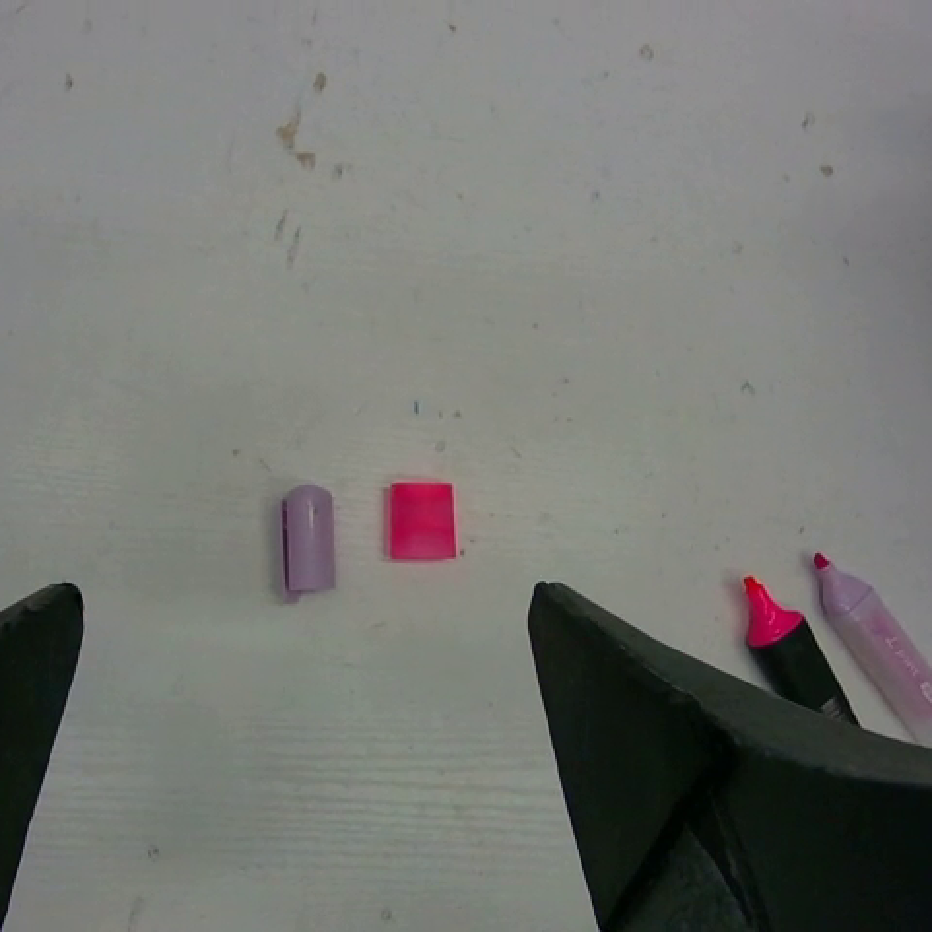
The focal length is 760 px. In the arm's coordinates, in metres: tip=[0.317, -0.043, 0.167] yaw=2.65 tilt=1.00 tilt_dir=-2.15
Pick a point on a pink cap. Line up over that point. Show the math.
Pink cap: at (420, 529)
Spot straight below the gripper: (276, 592)
Gap right in the image ≈ 0.056 m
Gap up in the image ≈ 0.025 m
Image right, in the arm's axes = (cos(yaw), sin(yaw)) = (cos(2.65), sin(2.65)) = (-0.882, 0.472)
Image up, in the arm's axes = (-sin(yaw), cos(yaw)) = (-0.472, -0.882)
Move = gap right × image right + gap up × image up = 0.056 × (-0.882, 0.472) + 0.025 × (-0.472, -0.882) = (-0.061, 0.004) m
New position = tip + move = (0.317, -0.043) + (-0.061, 0.004) = (0.256, -0.039) m
Length of the move = √((-0.061)² + 0.004²) = 0.061 m
Lined up before moving (within 0.02 m)? 0.061 ≥ 0.02, so no
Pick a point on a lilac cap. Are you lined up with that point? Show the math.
Lilac cap: at (309, 552)
Spot straight below the gripper: (276, 592)
Gap right in the image ≈ 0.011 m
Gap up in the image ≈ 0.015 m
Image right, in the arm's axes = (cos(yaw), sin(yaw)) = (cos(2.65), sin(2.65)) = (-0.882, 0.472)
Image up, in the arm's axes = (-sin(yaw), cos(yaw)) = (-0.472, -0.882)
Move = gap right × image right + gap up × image up = 0.011 × (-0.882, 0.472) + 0.015 × (-0.472, -0.882) = (-0.017, -0.008) m
New position = tip + move = (0.317, -0.043) + (-0.017, -0.008) = (0.300, -0.051) m
Length of the move = √((-0.017)² + (-0.008)²) = 0.019 m
Lined up (within 0.02 m)? 0.019 < 0.02, so yes
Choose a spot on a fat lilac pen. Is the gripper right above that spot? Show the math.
Fat lilac pen: at (857, 612)
Spot straight below the gripper: (276, 592)
Gap right in the image ≈ 0.250 m
Gap up in the image ≈ -0.008 m
Image right, in the arm's axes = (cos(yaw), sin(yaw)) = (cos(2.65), sin(2.65)) = (-0.882, 0.472)
Image up, in the arm's axes = (-sin(yaw), cos(yaw)) = (-0.472, -0.882)
Move = gap right × image right + gap up × image up = 0.250 × (-0.882, 0.472) + (-0.008) × (-0.472, -0.882) = (-0.217, 0.125) m
New position = tip + move = (0.317, -0.043) + (-0.217, 0.125) = (0.100, 0.082) m
Length of the move = √((-0.217)² + 0.125²) = 0.250 m
Lined up (within 0.02 m)? 0.250 ≥ 0.02, so no
